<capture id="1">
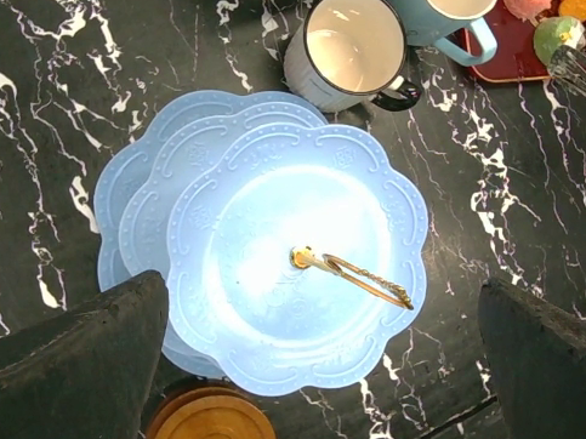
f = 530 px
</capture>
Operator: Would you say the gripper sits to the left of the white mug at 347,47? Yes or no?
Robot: yes
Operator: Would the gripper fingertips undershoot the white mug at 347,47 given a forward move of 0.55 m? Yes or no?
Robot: no
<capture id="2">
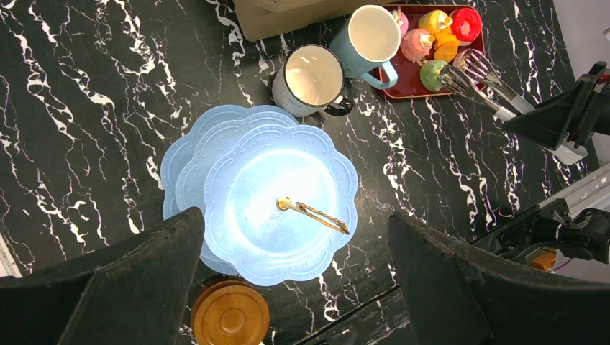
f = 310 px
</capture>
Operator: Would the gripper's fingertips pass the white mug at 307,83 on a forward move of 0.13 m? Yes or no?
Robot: no
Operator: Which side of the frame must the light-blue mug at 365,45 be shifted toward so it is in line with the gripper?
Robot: left
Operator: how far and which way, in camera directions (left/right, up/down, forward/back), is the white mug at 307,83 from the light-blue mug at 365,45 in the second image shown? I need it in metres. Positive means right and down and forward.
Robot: -0.081, 0.058, -0.011
